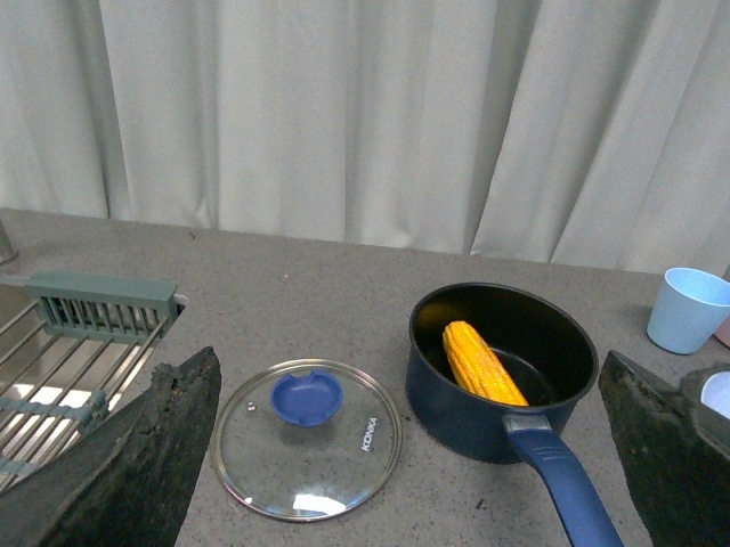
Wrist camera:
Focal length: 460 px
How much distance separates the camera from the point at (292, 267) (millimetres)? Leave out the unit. 653
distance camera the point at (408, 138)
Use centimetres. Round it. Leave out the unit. 62
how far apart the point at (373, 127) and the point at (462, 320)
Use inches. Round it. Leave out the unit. 12
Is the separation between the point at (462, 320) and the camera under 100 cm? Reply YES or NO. YES
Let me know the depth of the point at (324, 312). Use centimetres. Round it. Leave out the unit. 57
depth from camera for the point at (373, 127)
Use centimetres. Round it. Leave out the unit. 63
